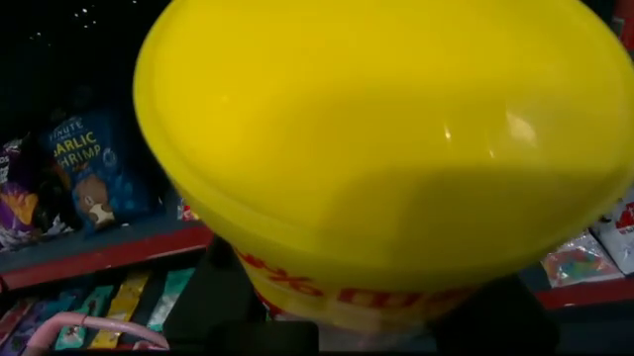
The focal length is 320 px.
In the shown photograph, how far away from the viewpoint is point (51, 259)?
24.76 inches

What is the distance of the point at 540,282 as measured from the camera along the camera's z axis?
0.641 m

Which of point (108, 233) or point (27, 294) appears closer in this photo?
point (108, 233)

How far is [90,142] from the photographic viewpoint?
575mm

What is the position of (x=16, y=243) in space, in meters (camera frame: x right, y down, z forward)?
(-0.653, 0.131, 0.682)

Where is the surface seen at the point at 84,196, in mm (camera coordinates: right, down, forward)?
(-419, 23, 567)

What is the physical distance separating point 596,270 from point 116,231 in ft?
3.039

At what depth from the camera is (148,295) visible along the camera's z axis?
991 millimetres

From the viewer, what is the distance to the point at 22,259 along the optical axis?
2.194 ft

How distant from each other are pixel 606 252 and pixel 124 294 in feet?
4.171

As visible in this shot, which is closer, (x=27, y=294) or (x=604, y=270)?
(x=604, y=270)

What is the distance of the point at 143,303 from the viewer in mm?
979

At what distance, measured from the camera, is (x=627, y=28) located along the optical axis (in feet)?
1.573

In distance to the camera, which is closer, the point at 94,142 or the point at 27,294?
the point at 94,142

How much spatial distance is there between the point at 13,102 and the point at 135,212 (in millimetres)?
450

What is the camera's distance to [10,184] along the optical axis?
0.619m

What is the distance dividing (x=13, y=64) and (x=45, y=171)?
0.769 feet

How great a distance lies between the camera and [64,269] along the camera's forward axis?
0.620 m

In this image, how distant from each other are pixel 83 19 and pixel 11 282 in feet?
1.845

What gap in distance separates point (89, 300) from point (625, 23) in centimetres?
150.0

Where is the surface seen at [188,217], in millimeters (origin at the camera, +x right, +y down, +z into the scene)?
(-218, 57, 539)
